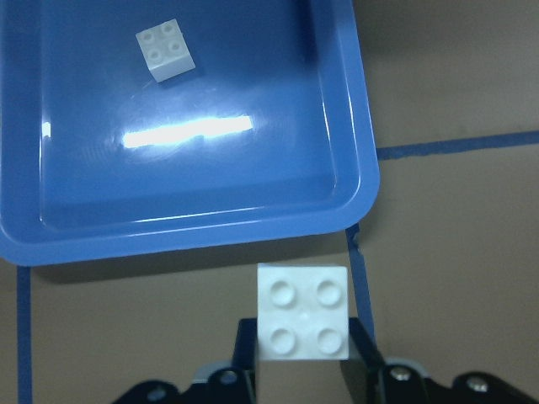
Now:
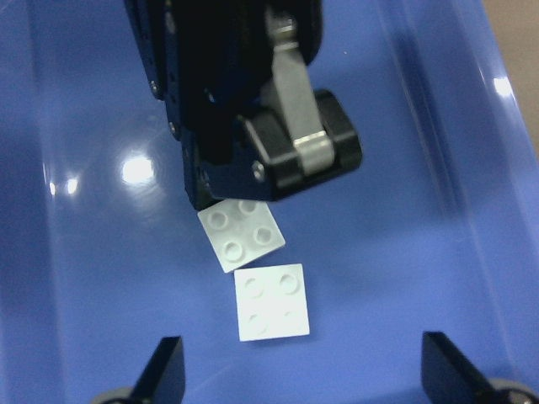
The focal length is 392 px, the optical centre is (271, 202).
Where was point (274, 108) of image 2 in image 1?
moved
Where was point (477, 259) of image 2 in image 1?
[322, 92]
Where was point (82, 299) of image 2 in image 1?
[59, 97]
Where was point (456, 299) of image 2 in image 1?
[304, 116]
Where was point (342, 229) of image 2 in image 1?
[234, 67]
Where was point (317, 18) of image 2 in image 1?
moved
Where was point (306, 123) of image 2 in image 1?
moved
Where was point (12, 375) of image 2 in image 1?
[8, 125]
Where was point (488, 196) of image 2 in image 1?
[328, 45]
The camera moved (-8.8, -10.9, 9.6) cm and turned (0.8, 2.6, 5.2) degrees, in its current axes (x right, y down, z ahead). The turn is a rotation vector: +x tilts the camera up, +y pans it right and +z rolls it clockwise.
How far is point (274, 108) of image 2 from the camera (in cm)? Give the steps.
Match in image 1: it moved, so can't triangulate
Depth by eye ≈ 9.1 cm
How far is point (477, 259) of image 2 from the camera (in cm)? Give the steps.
Match in image 1: (322, 92)
Lens distortion: small
Without the rotation = (322, 92) rotated by (-0.8, -2.6, -5.2) degrees = (294, 95)
Disparity in x = 294 - 477 = -183 px
Pixels from centre = 294 - 271 = 23 px
Depth = (focal length × move right - pixels from centre × move ahead) / disparity = (392 × (-8.8) - 23 × 9.6) / (-183) = (-3449.6 - 220.8) / (-183) = -3670.4 / (-183) = 20.1 cm
